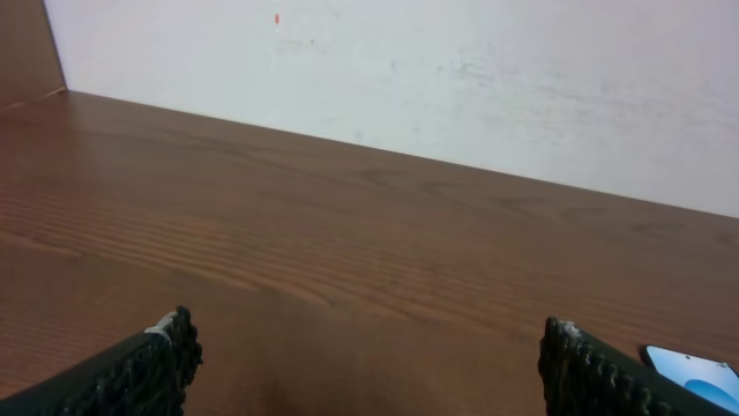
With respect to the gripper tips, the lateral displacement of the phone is 27.7 cm to the right.
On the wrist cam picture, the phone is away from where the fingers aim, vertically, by 18.8 cm down.
